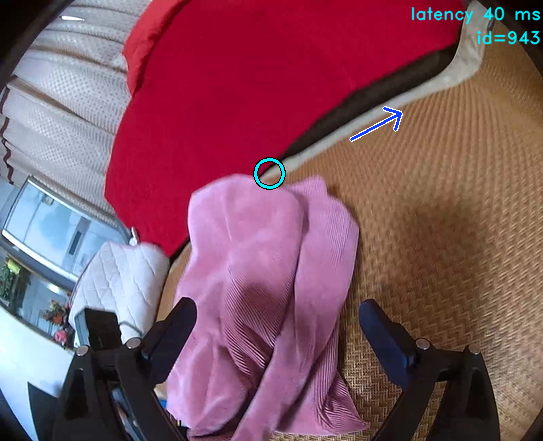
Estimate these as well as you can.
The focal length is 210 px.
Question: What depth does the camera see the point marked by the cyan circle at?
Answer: approximately 44.9 cm

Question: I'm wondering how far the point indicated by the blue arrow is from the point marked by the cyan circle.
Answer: approximately 30.0 cm

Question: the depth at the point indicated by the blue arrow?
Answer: approximately 23.7 cm

